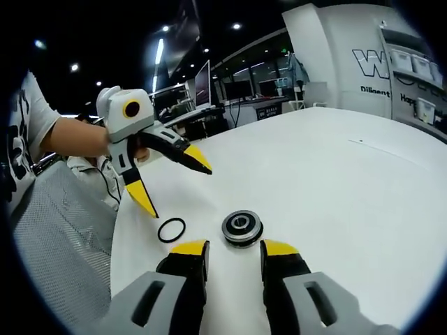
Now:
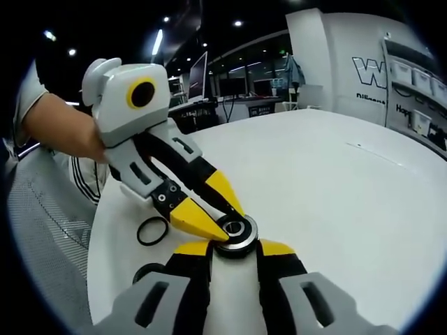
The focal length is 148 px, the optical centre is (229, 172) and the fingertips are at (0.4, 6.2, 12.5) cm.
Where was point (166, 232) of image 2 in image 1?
[184, 230]
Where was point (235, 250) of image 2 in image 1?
[242, 240]
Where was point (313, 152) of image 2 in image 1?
[315, 152]
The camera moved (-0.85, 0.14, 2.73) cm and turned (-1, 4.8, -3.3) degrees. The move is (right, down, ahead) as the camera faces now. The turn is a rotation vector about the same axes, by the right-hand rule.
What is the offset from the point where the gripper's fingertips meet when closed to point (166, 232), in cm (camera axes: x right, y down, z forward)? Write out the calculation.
In image 1: (184, 230)
Lens distortion: too large to triangulate
Depth by eye: about 14.6 cm
Right of the camera: about -7.1 cm
Down from the camera: about 6.7 cm
From the fingertips = (right, down, depth) - fingertips = (-7.1, 6.7, 14.6) - (0.4, 6.2, 12.5) = (-7.5, 0.5, 2.1) cm
Is that point where the fingertips would close? no
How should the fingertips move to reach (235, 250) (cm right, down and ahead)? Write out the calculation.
In image 1: (242, 240)
Lens distortion: too large to triangulate
Depth by eye: about 10.7 cm
Right of the camera: about 0.5 cm
Down from the camera: about 6.3 cm
From the fingertips = (right, down, depth) - fingertips = (0.5, 6.3, 10.7) - (0.4, 6.2, 12.5) = (0.1, 0.1, -1.8) cm
Is that point where the fingertips would close? yes
